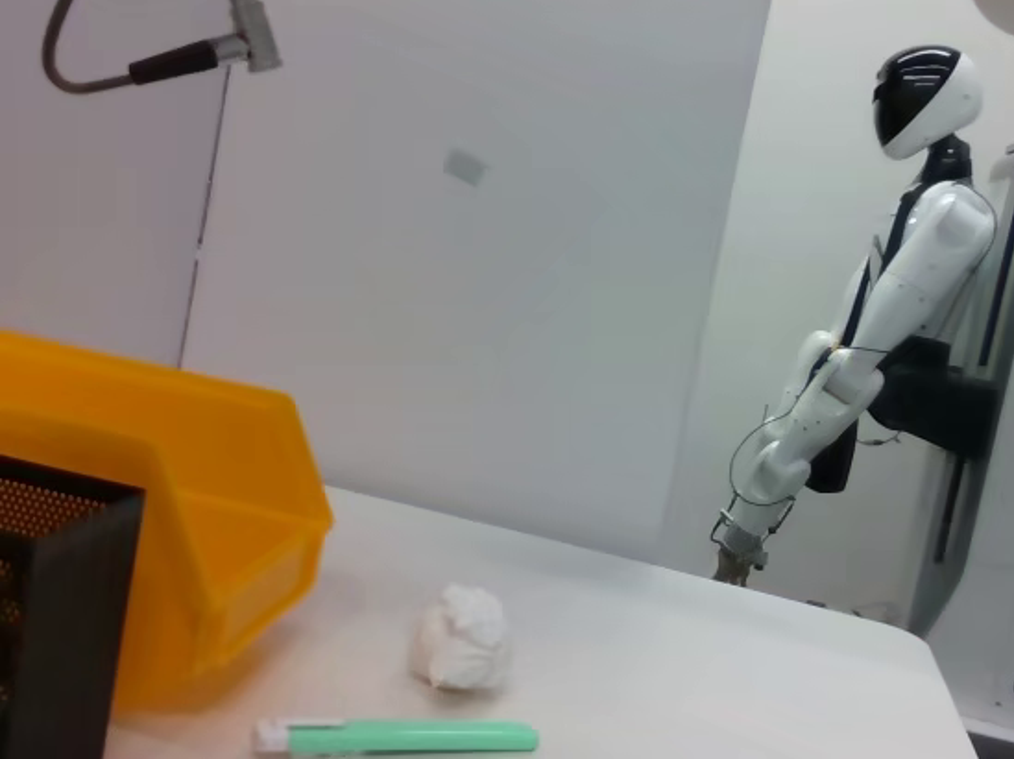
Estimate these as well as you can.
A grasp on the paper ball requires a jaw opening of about 0.045 m.
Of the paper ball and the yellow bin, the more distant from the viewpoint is the paper ball.
